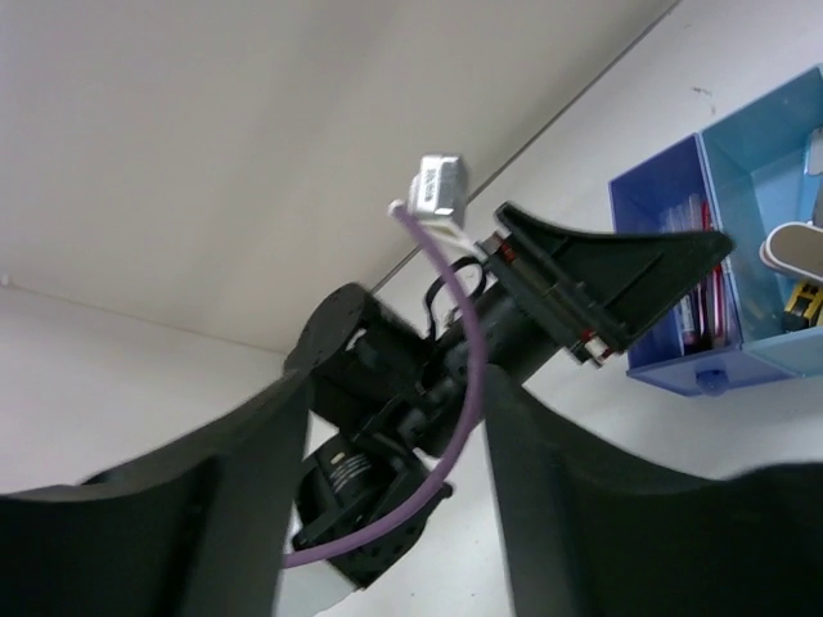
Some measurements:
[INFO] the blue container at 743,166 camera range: 37.4 centimetres.
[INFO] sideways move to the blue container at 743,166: Right by 25.2 centimetres.
